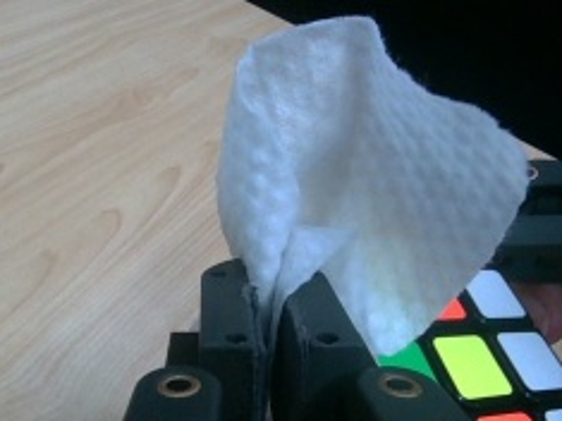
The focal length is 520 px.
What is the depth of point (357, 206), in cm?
11.1
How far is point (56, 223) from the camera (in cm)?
24.7
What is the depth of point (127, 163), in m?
0.284
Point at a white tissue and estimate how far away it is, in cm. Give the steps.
Location: (359, 194)
Endpoints: (228, 109), (455, 293)
Size in the image = sqrt((455 - 228)^2 + (293 - 109)^2) = 292 px
True size ≈ 5.9 cm
Distance = focal length * true size / size in the image = 520 * 5.9 / 292 = 10.5 cm
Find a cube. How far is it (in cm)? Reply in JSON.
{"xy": [501, 369], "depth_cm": 11.2}
